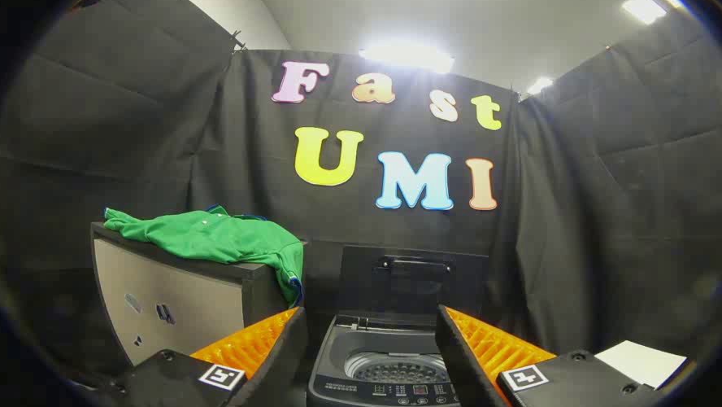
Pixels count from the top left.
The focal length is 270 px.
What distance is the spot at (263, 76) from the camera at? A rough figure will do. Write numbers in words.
One hundred nineteen centimetres.

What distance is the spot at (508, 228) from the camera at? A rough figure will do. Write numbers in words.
One hundred twenty-two centimetres.

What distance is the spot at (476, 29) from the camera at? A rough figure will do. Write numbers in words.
One hundred ninety-five centimetres.

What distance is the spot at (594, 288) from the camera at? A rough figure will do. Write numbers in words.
Seventy centimetres.

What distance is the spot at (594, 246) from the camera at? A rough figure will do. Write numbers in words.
Seventy-six centimetres.

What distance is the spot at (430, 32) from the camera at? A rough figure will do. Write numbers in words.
Two hundred sixteen centimetres.

